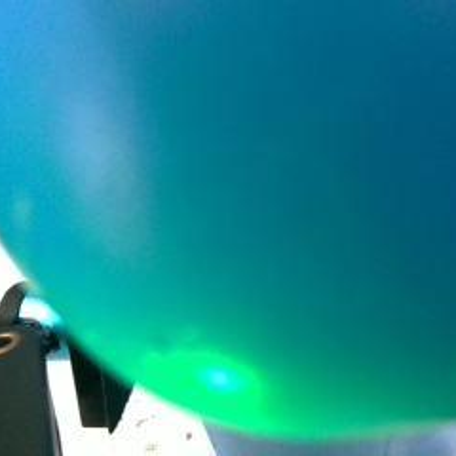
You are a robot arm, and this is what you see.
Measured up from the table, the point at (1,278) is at 0 centimetres.
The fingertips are 7 centimetres off the table.
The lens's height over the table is 16 centimetres.
